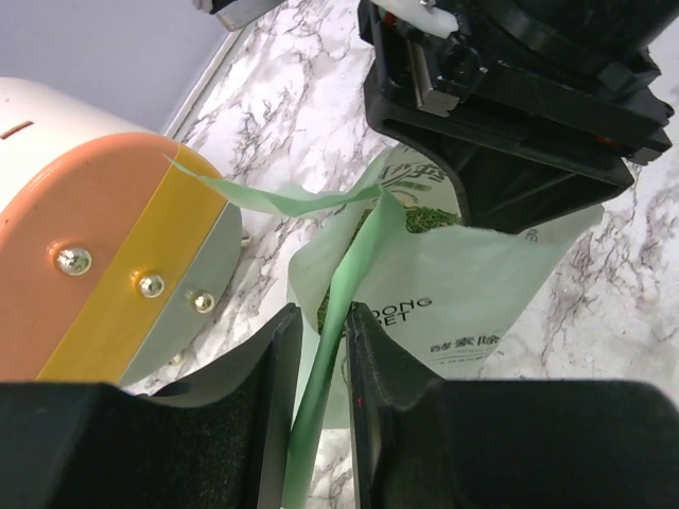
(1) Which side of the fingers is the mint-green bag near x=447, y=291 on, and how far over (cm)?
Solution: 5.7cm right
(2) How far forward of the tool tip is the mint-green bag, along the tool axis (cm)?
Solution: About 3.3cm
